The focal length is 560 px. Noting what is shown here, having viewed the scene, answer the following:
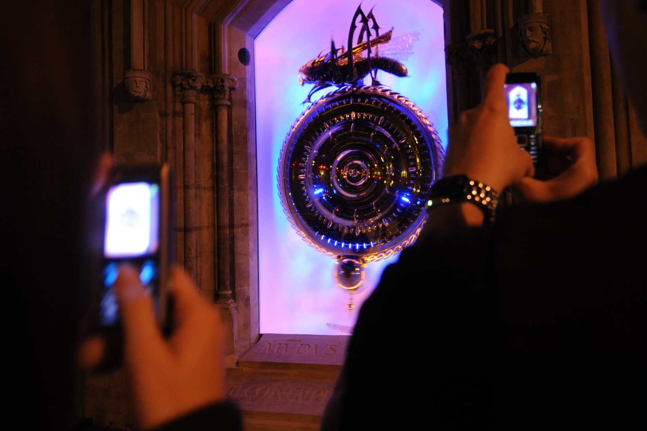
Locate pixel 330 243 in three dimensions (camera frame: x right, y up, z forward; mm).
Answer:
(60, -243, 4993)

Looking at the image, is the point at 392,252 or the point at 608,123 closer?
the point at 608,123

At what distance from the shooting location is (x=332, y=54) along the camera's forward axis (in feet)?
16.0

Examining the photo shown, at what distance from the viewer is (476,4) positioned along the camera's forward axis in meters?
3.69

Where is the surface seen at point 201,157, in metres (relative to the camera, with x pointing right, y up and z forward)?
(-1.03, 0.49, 4.68)

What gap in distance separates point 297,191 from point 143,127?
1.46m

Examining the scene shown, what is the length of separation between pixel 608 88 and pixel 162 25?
3.29m

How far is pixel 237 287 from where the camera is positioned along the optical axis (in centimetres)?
481

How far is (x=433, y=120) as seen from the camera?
4.79 meters

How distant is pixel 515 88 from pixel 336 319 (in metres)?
4.19

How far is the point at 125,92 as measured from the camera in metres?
4.33

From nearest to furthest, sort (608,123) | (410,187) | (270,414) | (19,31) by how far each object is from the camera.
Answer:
(19,31) → (608,123) → (270,414) → (410,187)

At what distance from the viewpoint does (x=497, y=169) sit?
0.77 metres

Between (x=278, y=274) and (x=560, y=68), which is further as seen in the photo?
(x=278, y=274)

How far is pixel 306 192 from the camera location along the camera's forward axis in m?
5.02

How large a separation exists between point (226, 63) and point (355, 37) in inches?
47.4

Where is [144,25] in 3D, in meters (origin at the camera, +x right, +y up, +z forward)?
(-1.42, 1.51, 4.33)

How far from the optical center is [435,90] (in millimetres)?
4792

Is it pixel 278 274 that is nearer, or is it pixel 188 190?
pixel 188 190

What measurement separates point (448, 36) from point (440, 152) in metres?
0.92

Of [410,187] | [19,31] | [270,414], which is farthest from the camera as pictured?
[410,187]

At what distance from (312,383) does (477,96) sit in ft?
8.03

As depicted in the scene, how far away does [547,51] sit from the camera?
335cm
